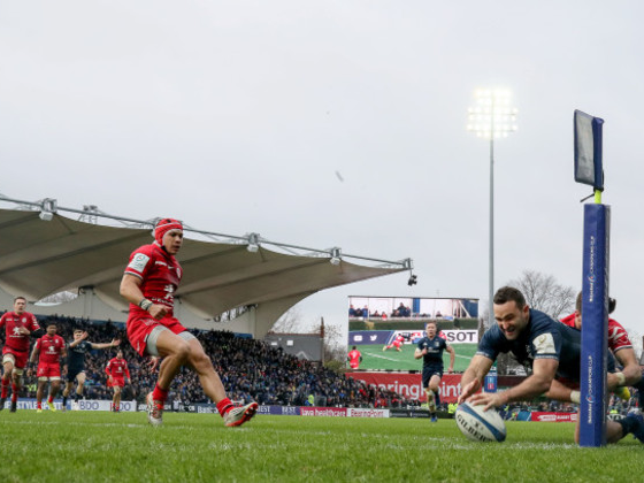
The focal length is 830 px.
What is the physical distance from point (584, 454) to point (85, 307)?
138 ft

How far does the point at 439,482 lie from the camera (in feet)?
12.1

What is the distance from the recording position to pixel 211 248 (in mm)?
38231

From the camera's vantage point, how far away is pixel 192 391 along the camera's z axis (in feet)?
131

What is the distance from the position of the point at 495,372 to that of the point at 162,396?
36.1 metres

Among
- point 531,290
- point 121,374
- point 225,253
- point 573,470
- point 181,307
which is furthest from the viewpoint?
point 531,290

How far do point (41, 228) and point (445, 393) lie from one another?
30.7 meters

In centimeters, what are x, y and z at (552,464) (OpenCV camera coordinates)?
(129, 125, 464)

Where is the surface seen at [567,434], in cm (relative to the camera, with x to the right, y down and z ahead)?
(331, 260, 1116)

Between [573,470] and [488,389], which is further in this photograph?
[488,389]

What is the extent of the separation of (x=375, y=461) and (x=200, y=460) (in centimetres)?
92

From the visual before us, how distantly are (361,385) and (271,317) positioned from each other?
767 cm

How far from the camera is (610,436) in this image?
742 centimetres

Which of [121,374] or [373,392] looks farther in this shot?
[373,392]

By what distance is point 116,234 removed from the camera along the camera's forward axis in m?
34.4

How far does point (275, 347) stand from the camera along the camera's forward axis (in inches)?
2060

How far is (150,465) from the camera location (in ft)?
13.4

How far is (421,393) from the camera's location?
185 feet

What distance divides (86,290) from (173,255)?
37.9 metres

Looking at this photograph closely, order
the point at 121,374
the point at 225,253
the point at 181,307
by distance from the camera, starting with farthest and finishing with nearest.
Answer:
the point at 181,307 → the point at 225,253 → the point at 121,374

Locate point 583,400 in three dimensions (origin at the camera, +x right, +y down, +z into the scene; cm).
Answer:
(195, 119, 616)

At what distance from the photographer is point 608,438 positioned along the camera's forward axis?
294 inches

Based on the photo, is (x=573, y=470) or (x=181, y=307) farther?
(x=181, y=307)
